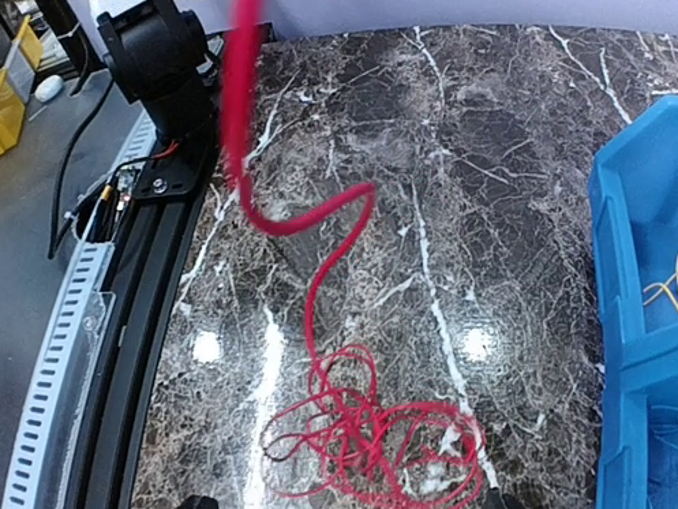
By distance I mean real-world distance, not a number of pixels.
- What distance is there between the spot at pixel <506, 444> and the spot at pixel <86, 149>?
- Straight line: 52.1cm.
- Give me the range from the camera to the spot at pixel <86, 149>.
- Estimated at 49.0cm.
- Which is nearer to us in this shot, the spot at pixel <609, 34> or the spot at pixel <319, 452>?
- Pretty sure it's the spot at pixel <319, 452>.
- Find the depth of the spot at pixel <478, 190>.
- The depth is 35.1cm.
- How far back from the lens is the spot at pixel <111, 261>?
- I'd estimate 38.1cm.
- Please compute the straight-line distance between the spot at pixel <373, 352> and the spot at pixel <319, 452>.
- Straight line: 7.2cm.
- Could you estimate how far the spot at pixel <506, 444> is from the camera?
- It's about 24.3cm away.
